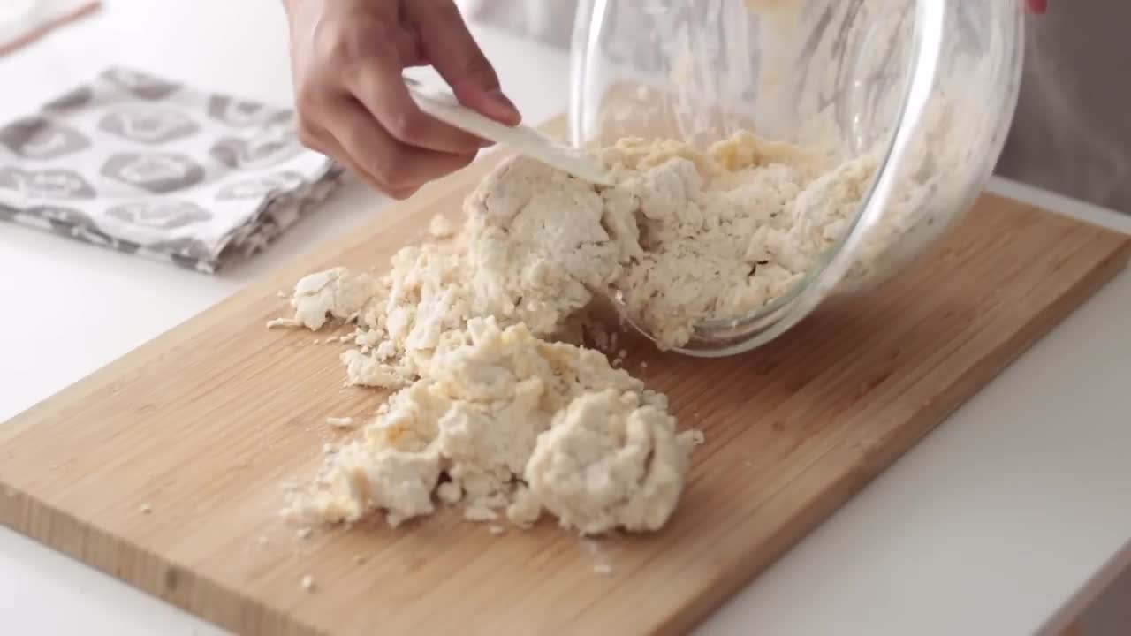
Q1. Depth estimate for the white silicone spatula, please.
A1. roughly 1.29 metres

